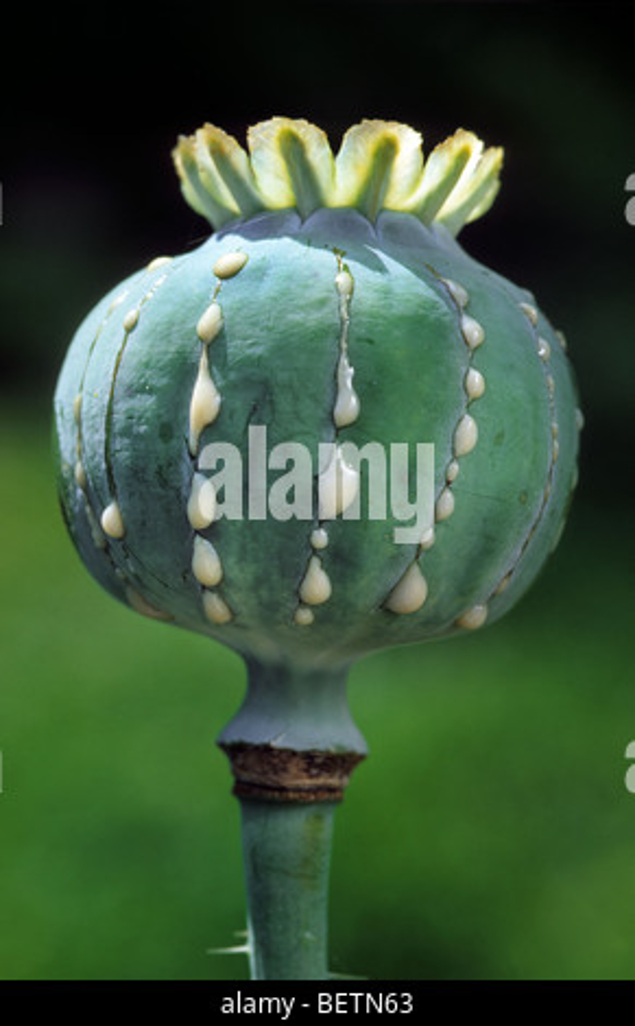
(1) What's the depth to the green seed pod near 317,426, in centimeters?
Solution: About 20.6 centimetres.
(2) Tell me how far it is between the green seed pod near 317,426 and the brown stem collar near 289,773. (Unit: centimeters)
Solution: About 3.7 centimetres.
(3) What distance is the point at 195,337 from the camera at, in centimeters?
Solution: About 21.0 centimetres.
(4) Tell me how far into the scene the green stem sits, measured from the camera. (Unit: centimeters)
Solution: About 21.9 centimetres.
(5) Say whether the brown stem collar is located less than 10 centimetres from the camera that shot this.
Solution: No.
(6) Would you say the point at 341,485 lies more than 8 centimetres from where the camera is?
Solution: Yes.
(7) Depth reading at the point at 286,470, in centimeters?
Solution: About 20.6 centimetres.
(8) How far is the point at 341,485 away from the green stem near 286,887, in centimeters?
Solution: About 4.2 centimetres.
